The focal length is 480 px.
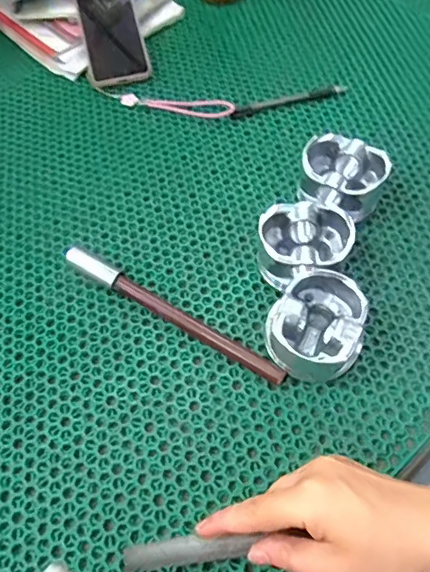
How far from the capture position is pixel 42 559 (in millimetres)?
357

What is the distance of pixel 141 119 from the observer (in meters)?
0.60

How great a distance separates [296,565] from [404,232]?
347 millimetres

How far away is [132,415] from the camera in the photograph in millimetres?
414

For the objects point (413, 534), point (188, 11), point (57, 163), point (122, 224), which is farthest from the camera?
point (188, 11)

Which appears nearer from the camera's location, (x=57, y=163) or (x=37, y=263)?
(x=37, y=263)

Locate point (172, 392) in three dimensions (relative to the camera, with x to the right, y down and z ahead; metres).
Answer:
(-0.038, 0.095, 0.423)

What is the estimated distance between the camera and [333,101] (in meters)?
0.61

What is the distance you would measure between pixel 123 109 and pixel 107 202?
0.15m

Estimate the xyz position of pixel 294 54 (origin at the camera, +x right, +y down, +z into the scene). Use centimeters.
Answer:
(10.7, -31.0, 66.1)

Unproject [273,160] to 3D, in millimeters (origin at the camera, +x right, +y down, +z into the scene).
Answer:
(68, -145, 565)

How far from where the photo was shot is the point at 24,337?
1.496ft

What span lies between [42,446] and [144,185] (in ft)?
0.99

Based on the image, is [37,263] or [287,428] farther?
[37,263]

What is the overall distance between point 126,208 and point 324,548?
0.39 m

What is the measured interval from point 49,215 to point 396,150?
403 millimetres

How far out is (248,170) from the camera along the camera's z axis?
558 mm

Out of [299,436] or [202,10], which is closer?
[299,436]

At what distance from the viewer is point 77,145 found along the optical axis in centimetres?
59.1

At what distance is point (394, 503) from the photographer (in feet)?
0.92

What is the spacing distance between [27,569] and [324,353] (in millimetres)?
290

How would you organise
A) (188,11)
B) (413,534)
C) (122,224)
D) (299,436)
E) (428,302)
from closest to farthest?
(413,534)
(299,436)
(428,302)
(122,224)
(188,11)

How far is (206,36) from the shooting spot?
0.69 m
